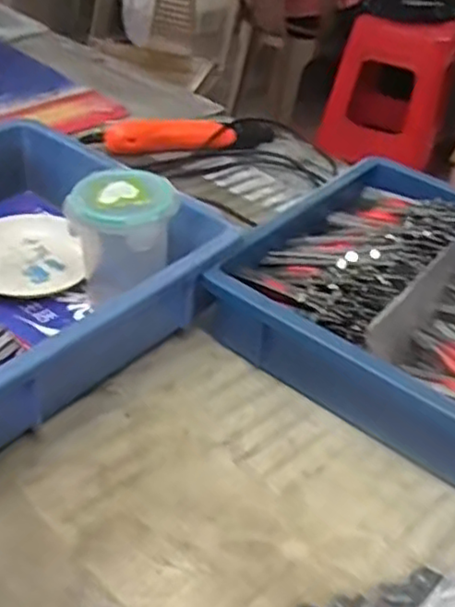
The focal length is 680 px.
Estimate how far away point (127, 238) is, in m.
0.514
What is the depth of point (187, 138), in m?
0.787
